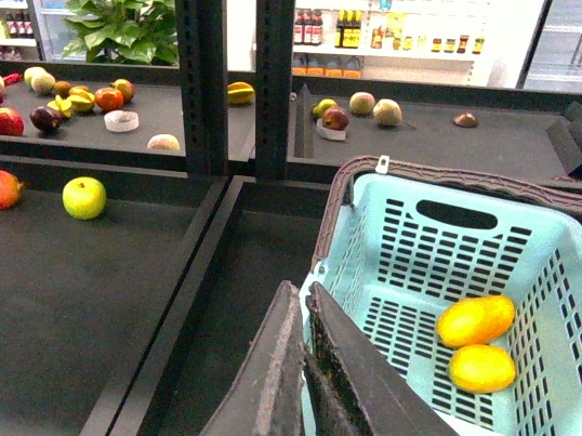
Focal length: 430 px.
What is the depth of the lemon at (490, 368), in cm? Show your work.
Actual size ≈ 7.6 cm
Opposite edges: (449, 368), (515, 368)
Size in the image = 515 − 449 = 66 px
Depth = focal length × actual size / size in the image = 430 × 7.6 / 66 = 49.5 cm
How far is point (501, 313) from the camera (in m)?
0.585
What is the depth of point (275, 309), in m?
0.091
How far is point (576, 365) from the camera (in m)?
0.427
